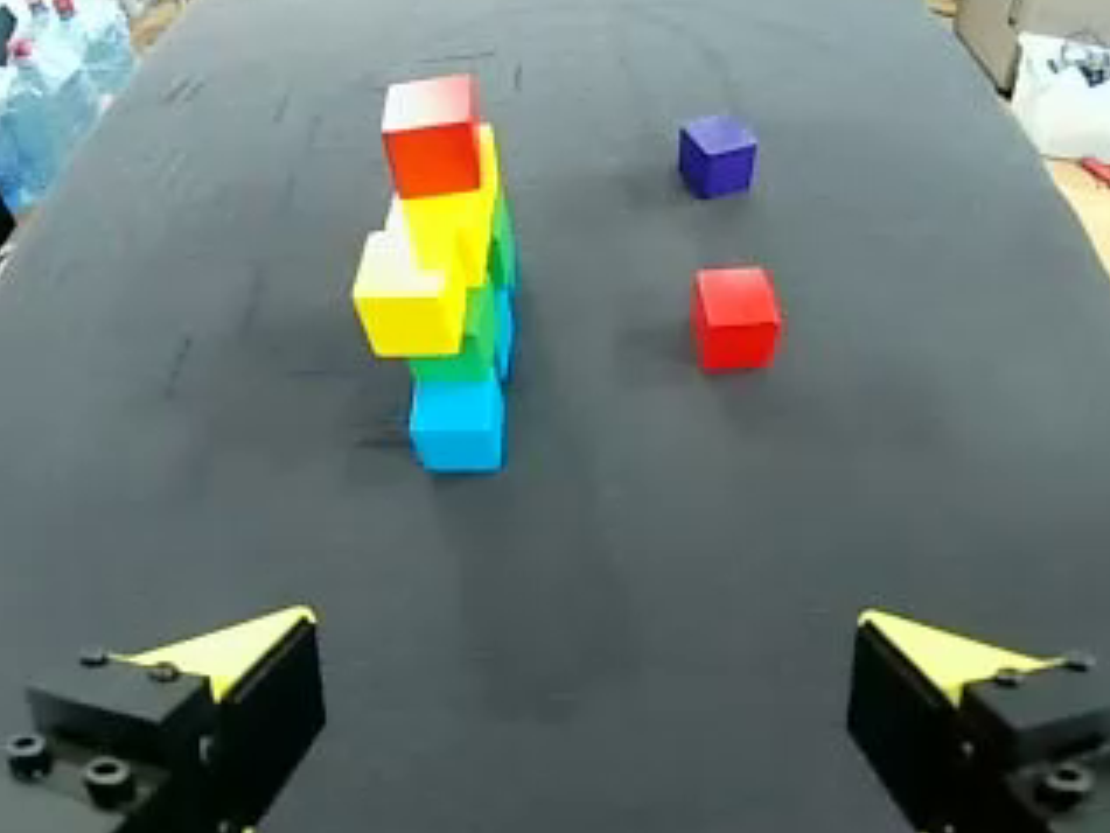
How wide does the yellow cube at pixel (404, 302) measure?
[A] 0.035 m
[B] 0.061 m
A
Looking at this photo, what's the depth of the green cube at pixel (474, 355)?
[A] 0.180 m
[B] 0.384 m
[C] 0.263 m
C
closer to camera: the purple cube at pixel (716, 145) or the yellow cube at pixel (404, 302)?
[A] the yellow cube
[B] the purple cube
A
